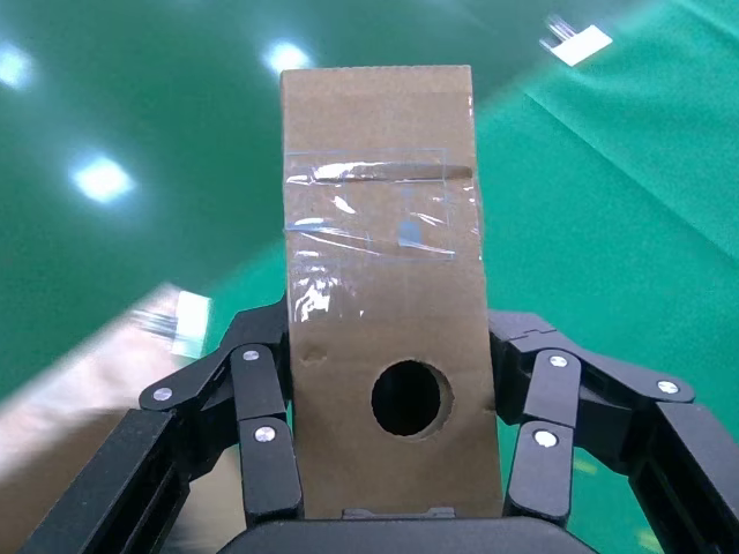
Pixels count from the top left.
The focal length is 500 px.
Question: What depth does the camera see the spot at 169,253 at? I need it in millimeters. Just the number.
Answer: 528

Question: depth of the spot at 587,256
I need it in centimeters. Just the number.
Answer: 53.1

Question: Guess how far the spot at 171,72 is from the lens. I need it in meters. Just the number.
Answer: 0.620

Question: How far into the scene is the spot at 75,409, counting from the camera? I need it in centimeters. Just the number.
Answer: 45.4

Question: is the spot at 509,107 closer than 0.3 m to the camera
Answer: Nope.

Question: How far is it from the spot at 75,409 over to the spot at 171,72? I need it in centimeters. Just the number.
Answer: 42.0

